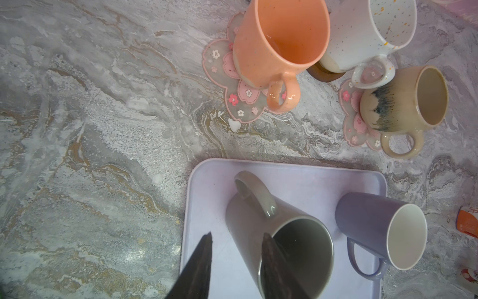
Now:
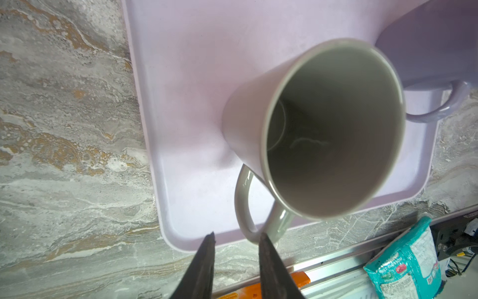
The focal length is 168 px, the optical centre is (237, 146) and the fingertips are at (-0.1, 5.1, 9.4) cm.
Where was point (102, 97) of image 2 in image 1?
[155, 242]
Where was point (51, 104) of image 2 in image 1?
[120, 247]
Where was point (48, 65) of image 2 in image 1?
[128, 222]
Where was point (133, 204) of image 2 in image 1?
out of view
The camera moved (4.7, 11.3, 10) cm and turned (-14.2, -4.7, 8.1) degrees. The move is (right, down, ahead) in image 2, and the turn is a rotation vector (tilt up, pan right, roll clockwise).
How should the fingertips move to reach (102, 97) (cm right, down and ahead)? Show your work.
Same point in image 1: (155, 242)
Lens distortion: small, but non-square pixels can throw off triangulation
Depth ≈ 15.1 cm
Right of the camera ≈ -12.1 cm
Down from the camera ≈ -4.1 cm
From the fingertips = (right, down, depth) − fingertips = (-12.1, -4.1, 15.1) − (-0.1, 5.1, 9.4) = (-12.0, -9.2, 5.7) cm
If I closed now, would that point be between the fingertips? no
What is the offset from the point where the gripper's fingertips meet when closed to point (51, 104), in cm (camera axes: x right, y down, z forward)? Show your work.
Same point in image 1: (120, 247)
Lens distortion: small
Without the rotation = (120, 247) rotated by (14.2, 4.7, -8.1) degrees = (161, 205)
Parallax in x = 161 − 51 = 110 px
Pixels from centre = 161 − 237 = -76 px
Depth = (focal length × move right − pixels from centre × move ahead) ÷ parallax = (168 × 4.7 − (-76) × 10) ÷ 110 = (789.6 − (-760)) ÷ 110 = 1549.6 ÷ 110 = 14.1 cm
Right of the camera ≈ -15.7 cm
Down from the camera ≈ -3.3 cm
From the fingertips = (right, down, depth) − fingertips = (-15.7, -3.3, 14.1) − (-0.1, 5.1, 9.4) = (-15.6, -8.4, 4.7) cm
If I closed now, would that point be between the fingertips? no
